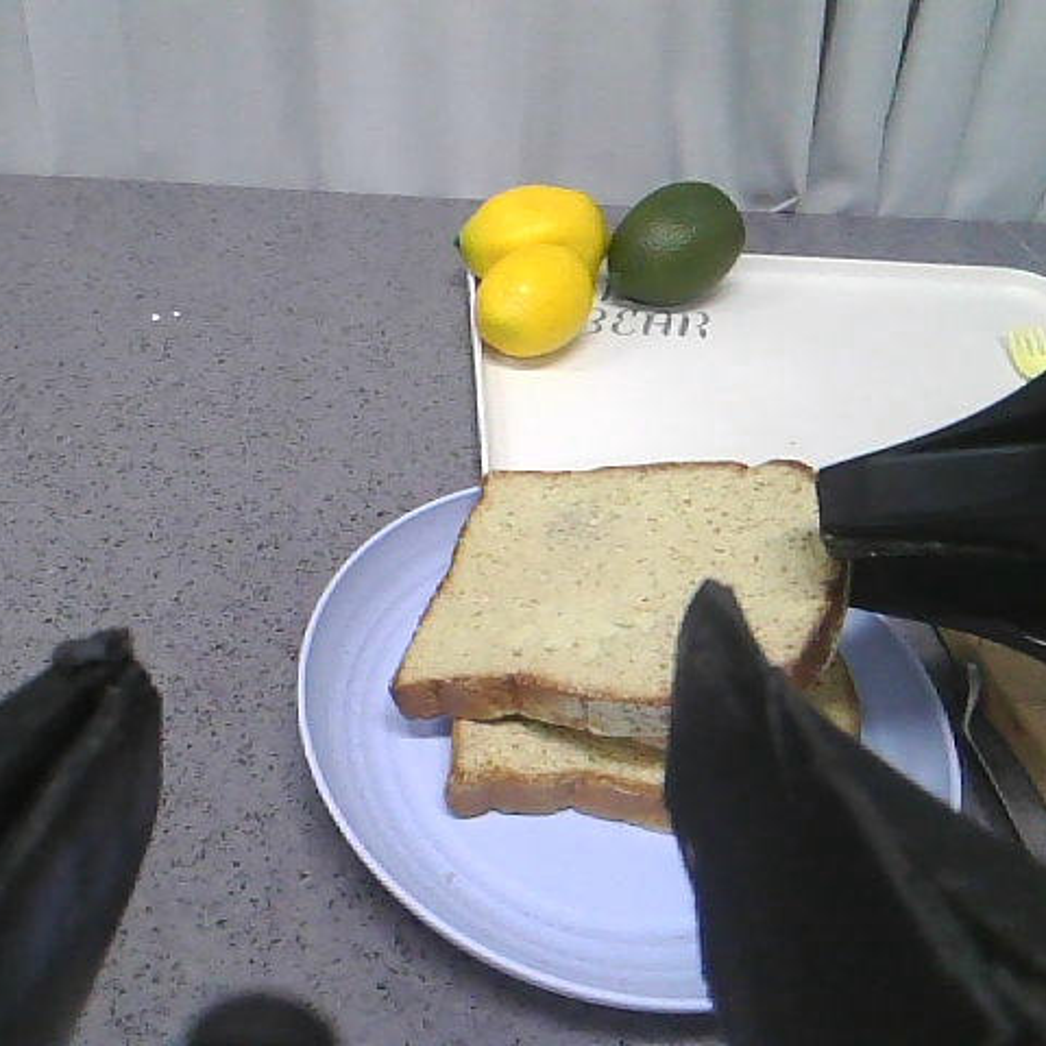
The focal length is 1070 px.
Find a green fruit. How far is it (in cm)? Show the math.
Position in the image: (676, 238)
Opposite edges: (611, 244), (744, 244)
Size in pixels = 744 - 611 = 133 px
True size: about 7.6 cm
Depth = focal length * true size / size in pixels = 1070 * 7.6 / 133 = 61.1 cm
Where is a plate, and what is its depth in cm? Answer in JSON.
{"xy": [458, 853], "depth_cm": 34.8}
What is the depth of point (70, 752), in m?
0.09
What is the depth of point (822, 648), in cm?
34.0
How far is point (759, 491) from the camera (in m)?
0.38
